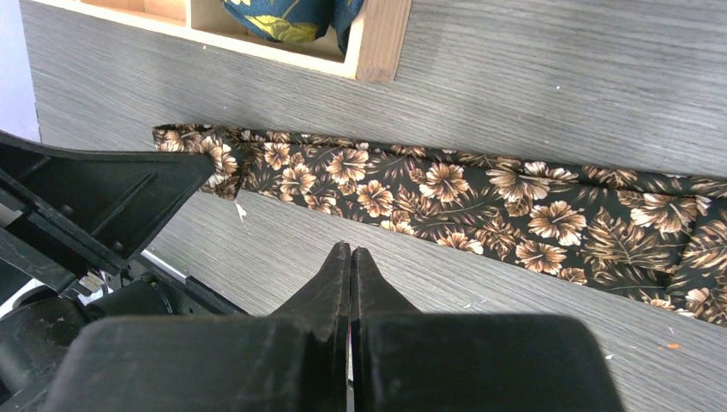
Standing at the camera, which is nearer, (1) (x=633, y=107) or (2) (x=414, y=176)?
(1) (x=633, y=107)

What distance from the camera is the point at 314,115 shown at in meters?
0.246

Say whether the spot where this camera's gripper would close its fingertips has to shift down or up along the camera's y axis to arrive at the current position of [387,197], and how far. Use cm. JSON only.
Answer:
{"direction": "up", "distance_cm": 2.6}

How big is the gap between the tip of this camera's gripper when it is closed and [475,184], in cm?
8.5

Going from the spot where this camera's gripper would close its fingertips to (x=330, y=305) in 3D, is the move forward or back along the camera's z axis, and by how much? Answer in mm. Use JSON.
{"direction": "back", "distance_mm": 63}

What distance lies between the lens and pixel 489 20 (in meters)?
0.181

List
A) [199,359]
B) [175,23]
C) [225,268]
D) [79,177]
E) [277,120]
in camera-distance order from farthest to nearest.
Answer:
[225,268]
[277,120]
[175,23]
[79,177]
[199,359]

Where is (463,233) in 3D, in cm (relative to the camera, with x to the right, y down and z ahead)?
(5.9, 1.3, 21.0)

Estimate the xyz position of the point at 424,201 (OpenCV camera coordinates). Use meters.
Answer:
(0.037, -0.005, 0.212)

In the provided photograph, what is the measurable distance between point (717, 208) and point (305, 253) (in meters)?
0.234

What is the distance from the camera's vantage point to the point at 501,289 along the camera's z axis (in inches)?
8.60

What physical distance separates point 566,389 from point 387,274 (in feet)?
0.741

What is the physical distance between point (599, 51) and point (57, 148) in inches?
10.17

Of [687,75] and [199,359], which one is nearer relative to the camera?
[199,359]

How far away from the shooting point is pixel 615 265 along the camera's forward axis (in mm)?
175

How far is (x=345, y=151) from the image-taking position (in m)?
0.230

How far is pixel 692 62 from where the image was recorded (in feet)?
0.495

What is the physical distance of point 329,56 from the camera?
0.189m

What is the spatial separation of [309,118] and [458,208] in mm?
115

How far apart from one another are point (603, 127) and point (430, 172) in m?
0.084

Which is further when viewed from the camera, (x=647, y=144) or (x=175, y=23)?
(x=175, y=23)

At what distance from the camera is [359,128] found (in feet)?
0.763

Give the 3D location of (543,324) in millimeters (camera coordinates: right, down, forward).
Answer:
(17, 10, 34)

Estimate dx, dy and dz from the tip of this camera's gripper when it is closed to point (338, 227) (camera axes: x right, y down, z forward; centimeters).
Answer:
(-1.2, -0.6, 11.4)

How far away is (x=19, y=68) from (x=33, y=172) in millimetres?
356

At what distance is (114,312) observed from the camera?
0.338 meters

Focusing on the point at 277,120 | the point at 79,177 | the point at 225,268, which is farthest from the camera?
the point at 225,268
